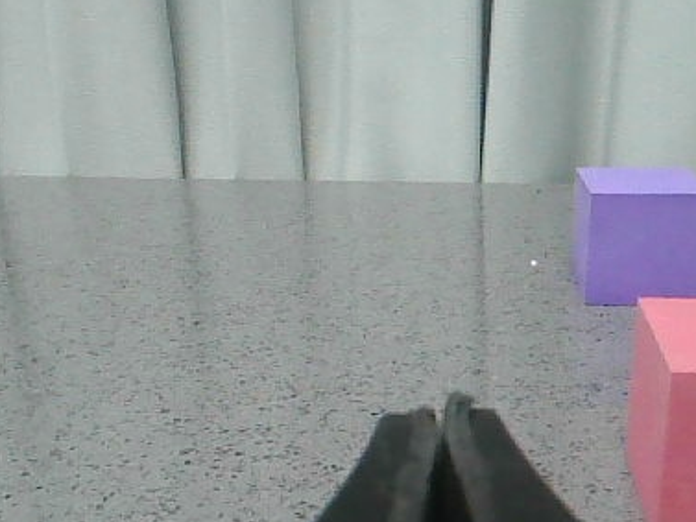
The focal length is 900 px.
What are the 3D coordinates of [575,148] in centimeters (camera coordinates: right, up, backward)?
(18.4, 9.2, -72.3)

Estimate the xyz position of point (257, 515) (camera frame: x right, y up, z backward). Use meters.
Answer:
(-0.029, -0.082, -0.295)

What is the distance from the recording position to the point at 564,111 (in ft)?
2.331

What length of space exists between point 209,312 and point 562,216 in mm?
273

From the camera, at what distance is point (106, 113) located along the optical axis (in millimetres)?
740

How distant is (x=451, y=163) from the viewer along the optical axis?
72.5 centimetres

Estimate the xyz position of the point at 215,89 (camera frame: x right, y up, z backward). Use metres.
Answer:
(-0.105, 0.137, -0.737)

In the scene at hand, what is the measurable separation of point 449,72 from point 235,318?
32.7 centimetres

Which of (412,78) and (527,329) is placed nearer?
(527,329)

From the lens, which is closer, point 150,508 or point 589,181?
point 150,508

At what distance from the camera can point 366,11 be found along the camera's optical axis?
0.698 meters

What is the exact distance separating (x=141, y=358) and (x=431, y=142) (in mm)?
371

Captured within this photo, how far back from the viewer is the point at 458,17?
2.245 ft

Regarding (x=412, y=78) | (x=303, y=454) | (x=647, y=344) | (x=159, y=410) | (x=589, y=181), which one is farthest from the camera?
(x=412, y=78)

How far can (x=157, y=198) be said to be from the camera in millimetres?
701

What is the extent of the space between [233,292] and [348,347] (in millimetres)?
103

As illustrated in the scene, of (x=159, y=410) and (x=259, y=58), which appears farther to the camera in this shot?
(x=259, y=58)

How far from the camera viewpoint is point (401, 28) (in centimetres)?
69.7

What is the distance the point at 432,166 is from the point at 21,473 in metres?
0.464

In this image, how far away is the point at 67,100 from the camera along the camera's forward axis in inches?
29.06

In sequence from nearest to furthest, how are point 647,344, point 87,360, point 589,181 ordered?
point 647,344
point 87,360
point 589,181

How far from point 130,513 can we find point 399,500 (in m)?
0.228

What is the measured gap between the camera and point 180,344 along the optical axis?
431 millimetres
